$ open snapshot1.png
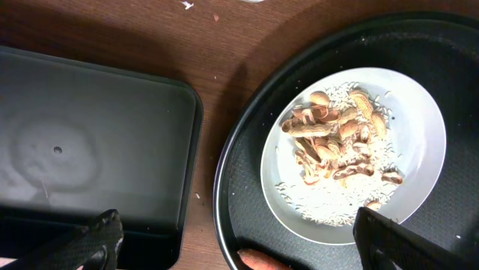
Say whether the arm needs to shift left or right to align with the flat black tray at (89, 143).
left
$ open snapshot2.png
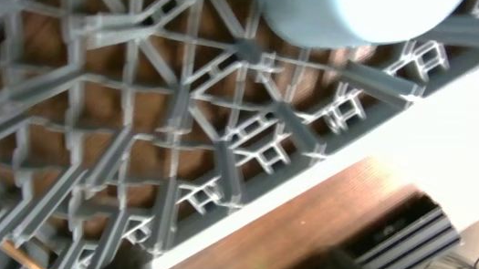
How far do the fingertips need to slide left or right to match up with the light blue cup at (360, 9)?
right 4.9 centimeters
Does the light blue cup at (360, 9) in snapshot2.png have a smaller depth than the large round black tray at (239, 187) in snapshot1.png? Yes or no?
yes
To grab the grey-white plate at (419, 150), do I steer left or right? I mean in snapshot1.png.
right
